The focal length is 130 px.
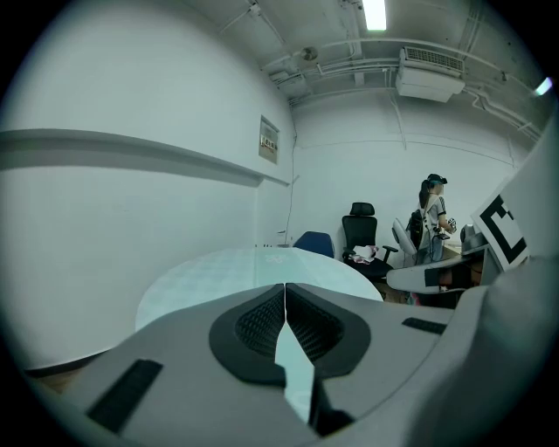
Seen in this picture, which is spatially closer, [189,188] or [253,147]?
[189,188]

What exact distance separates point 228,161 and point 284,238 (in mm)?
1412

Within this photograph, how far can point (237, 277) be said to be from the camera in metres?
0.550

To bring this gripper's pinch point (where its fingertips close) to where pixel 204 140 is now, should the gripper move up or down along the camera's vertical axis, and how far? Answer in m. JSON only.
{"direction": "up", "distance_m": 0.645}

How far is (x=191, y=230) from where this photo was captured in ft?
3.060

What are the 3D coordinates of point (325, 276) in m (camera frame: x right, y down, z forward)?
(0.213, 0.256, 0.571)

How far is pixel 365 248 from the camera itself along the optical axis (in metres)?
1.448

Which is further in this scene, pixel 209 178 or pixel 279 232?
pixel 279 232

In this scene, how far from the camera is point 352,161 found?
1.617 m

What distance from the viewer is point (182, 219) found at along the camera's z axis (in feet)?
2.813

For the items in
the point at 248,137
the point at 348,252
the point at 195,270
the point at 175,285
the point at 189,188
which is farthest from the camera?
the point at 348,252

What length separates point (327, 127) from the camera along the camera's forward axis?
67.20 inches

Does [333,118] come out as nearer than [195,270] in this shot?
No

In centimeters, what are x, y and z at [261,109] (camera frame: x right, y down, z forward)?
(-20.9, -130.2, 125.0)

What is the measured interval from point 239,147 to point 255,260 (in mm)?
997

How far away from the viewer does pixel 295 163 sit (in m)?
2.008

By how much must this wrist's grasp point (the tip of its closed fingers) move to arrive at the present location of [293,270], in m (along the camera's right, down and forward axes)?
(0.059, 0.191, 0.526)

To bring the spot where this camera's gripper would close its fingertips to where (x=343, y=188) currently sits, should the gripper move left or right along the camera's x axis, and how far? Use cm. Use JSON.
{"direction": "right", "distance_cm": 89.2}

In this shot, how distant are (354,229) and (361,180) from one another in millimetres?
684

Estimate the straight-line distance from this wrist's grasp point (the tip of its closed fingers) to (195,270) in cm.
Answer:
65.4

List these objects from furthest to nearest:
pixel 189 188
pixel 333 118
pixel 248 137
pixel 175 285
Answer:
pixel 333 118
pixel 248 137
pixel 189 188
pixel 175 285

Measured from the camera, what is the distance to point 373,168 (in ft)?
4.908

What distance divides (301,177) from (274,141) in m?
0.678

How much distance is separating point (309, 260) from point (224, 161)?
99.8 centimetres

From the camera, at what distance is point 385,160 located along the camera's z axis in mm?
1400

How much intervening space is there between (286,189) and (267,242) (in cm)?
84.8

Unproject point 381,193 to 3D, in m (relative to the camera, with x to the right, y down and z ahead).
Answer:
(1.355, -0.377, 1.487)
